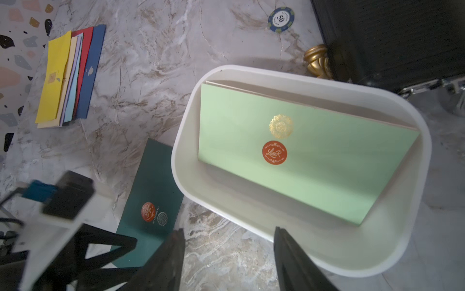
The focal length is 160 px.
Q: I need the width of the red seal at x=275, y=152. Answer in cm.
A: 2.9
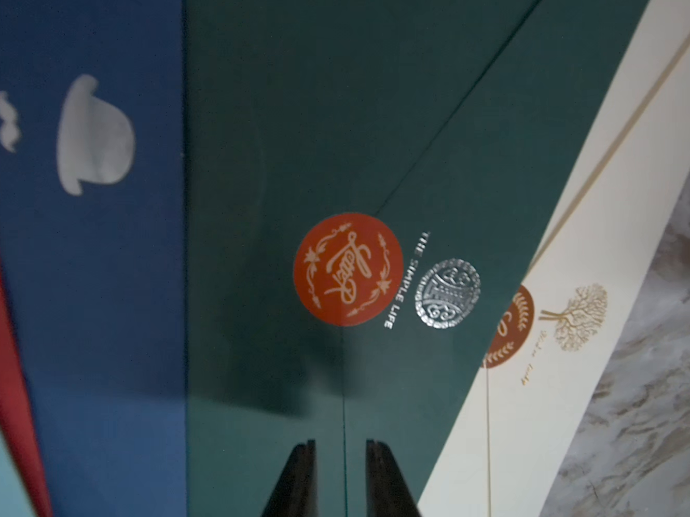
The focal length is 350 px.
Q: I need the width of the orange round seal at x=347, y=260. Answer in cm.
A: 3.2
